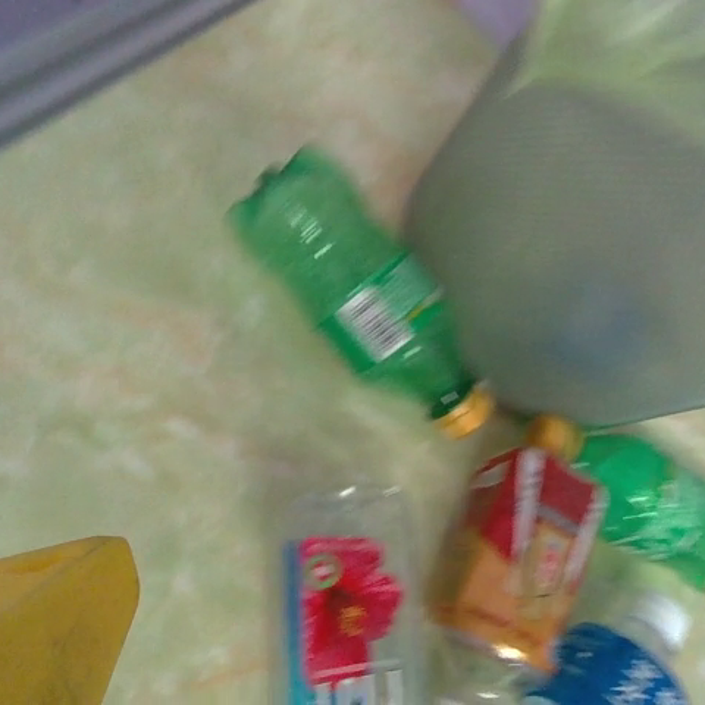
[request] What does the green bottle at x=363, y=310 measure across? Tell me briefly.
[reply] The green bottle at x=363, y=310: about 5.5 cm.
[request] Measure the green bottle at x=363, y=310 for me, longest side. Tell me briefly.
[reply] 15.4 cm.
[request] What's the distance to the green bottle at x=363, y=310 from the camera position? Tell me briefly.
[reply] Estimated at 26.2 cm.
